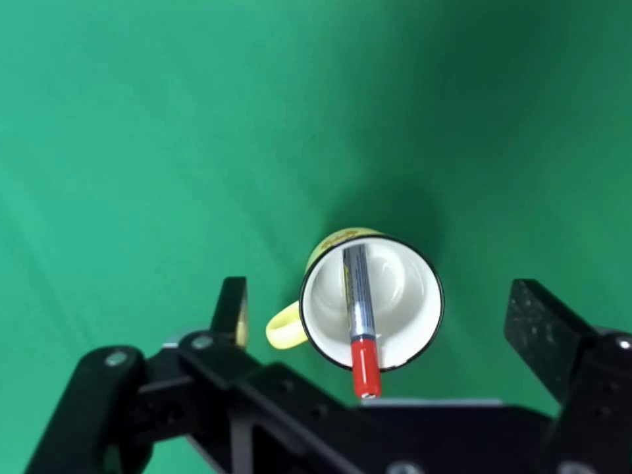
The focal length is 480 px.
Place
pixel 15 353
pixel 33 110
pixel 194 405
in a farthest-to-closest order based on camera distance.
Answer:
pixel 15 353
pixel 33 110
pixel 194 405

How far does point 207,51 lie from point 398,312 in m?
0.247

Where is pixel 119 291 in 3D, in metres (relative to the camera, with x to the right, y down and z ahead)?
(-0.166, 0.046, 0.399)

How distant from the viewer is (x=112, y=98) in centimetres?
37.5

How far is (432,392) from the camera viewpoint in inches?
16.74

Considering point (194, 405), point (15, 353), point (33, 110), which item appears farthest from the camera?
point (15, 353)

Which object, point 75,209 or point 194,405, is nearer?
point 194,405

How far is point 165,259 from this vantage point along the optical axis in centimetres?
39.7

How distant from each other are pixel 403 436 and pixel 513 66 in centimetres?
37.3

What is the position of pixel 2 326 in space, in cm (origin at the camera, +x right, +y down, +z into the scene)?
(-26.8, 7.6, 39.8)

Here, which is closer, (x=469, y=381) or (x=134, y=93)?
(x=134, y=93)

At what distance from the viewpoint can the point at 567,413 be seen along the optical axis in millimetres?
87

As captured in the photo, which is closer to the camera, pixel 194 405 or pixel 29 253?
pixel 194 405

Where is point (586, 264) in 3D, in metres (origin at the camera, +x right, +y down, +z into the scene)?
(0.223, 0.023, 0.413)

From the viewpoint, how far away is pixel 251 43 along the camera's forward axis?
1.228 feet

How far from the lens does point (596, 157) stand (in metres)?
0.400

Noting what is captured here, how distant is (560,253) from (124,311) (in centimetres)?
36.8

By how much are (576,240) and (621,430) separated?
36.6cm

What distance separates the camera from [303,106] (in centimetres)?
38.3

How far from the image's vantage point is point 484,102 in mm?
389

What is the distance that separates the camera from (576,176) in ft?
1.317

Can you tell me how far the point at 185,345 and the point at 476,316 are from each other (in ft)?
1.145

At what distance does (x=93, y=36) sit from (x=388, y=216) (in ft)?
0.895
